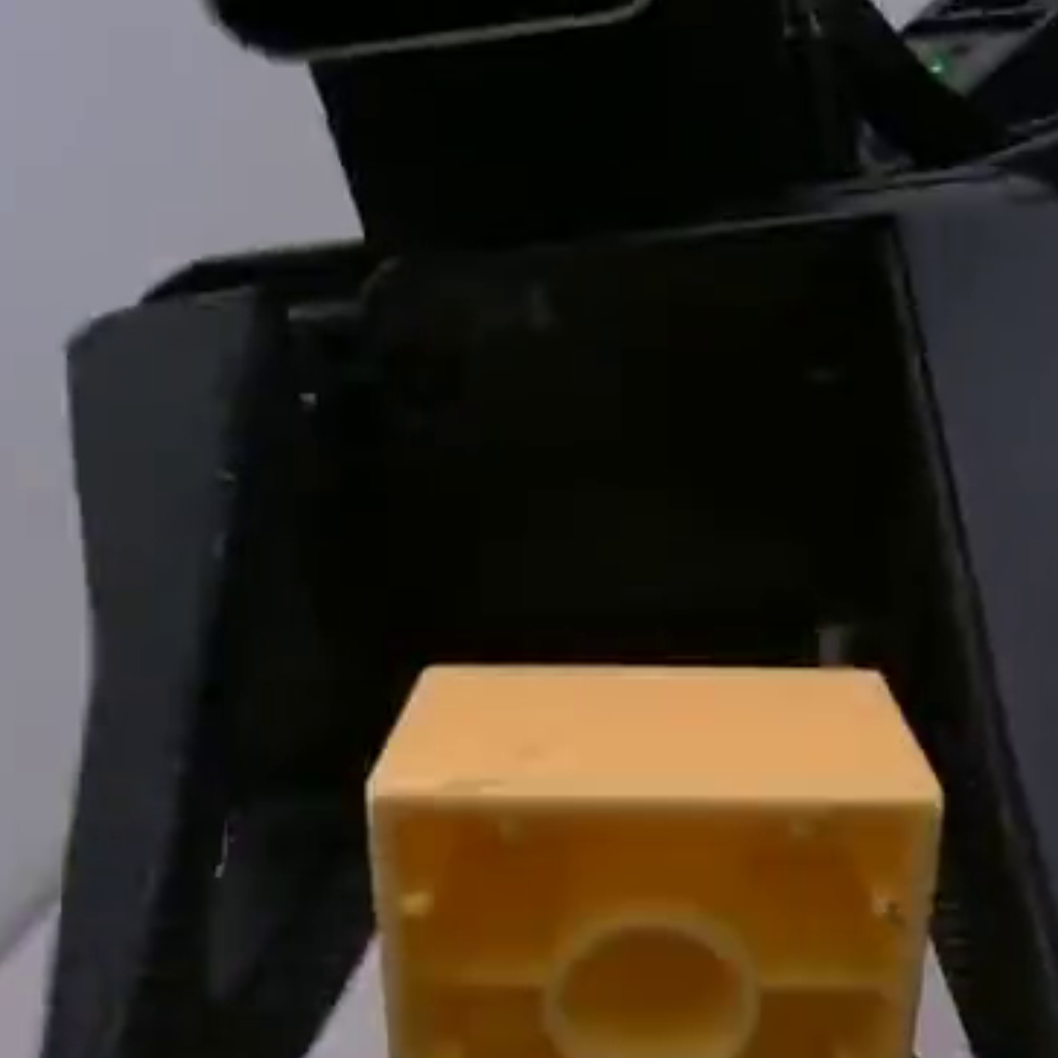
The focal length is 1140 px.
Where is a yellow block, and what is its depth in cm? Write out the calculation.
Position in the image: (657, 875)
Edge pixels: (392, 1023), (910, 1023)
Apparent size = 910 − 392 = 518 px
Actual size ≈ 3.1 cm
Depth = focal length × actual size ÷ apparent size = 1140 × 3.1 ÷ 518 = 6.8 cm
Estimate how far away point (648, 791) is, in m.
0.064
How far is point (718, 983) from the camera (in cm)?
6.9
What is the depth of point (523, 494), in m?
0.127
